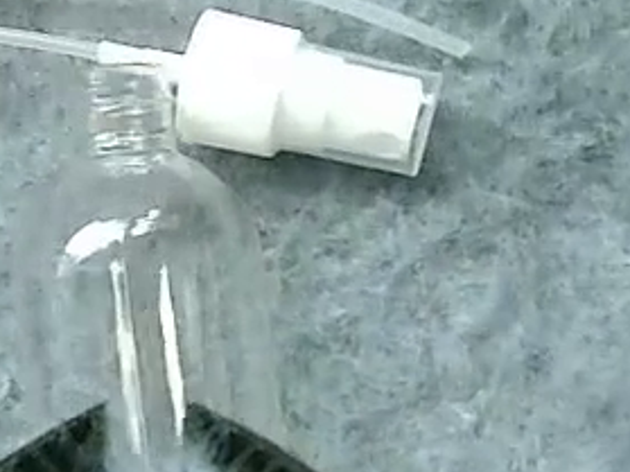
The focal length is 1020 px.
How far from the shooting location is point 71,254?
0.186 metres

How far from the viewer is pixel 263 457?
0.385 feet

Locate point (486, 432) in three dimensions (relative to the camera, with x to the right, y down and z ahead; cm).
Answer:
(2.9, 3.4, 18.0)

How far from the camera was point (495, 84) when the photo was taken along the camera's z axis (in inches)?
7.16

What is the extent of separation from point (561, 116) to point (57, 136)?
9.1 centimetres

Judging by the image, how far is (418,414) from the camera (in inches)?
7.14

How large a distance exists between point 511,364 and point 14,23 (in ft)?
0.368

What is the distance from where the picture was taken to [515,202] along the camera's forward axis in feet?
0.592

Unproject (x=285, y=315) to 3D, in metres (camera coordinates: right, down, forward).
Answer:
(-0.005, 0.014, 0.185)

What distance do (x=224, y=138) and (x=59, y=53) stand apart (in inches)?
1.75

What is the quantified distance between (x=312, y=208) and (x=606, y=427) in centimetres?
6.1

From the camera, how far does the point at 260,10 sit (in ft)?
0.617

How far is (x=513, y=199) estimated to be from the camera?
18.1 centimetres

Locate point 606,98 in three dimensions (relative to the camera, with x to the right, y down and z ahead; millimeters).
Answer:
(47, -23, 179)

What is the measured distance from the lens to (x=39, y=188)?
192mm

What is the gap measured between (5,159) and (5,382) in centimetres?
4.4

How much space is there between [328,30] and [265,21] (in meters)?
0.012

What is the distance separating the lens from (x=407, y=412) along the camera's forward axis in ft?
0.596
